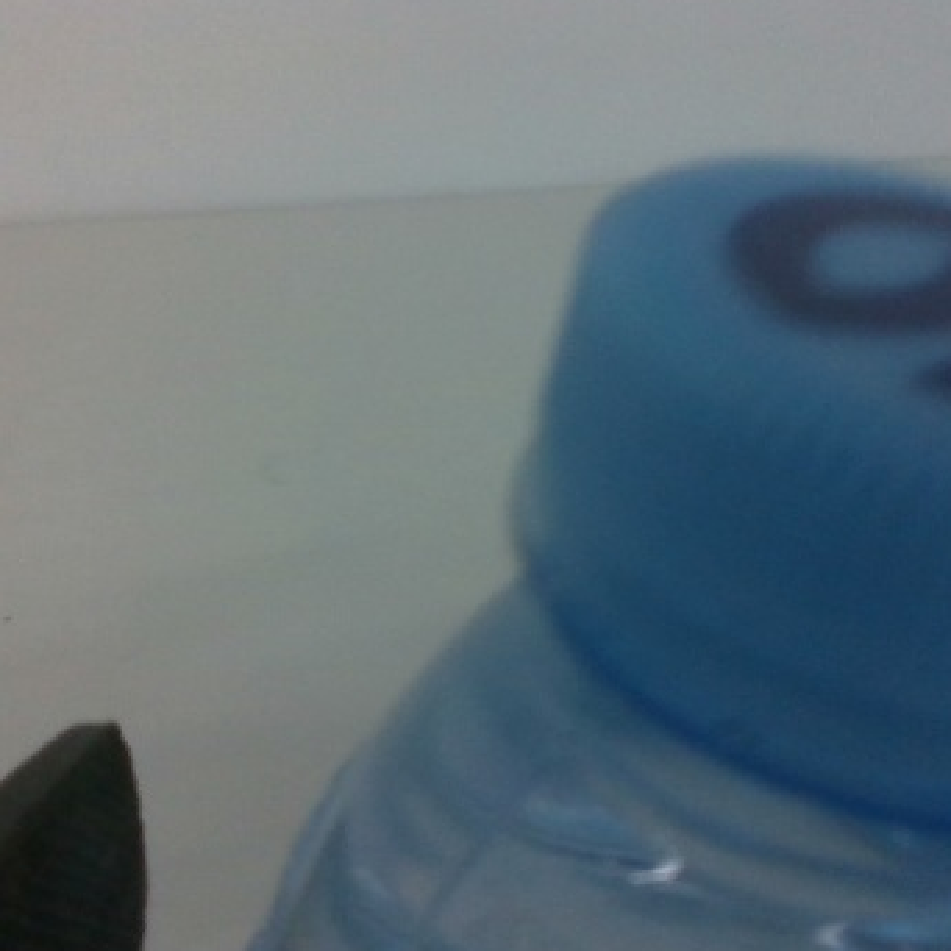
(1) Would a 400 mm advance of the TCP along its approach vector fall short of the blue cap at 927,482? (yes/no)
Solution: No.
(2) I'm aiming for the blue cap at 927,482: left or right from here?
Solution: It's right for the blue cap at 927,482.
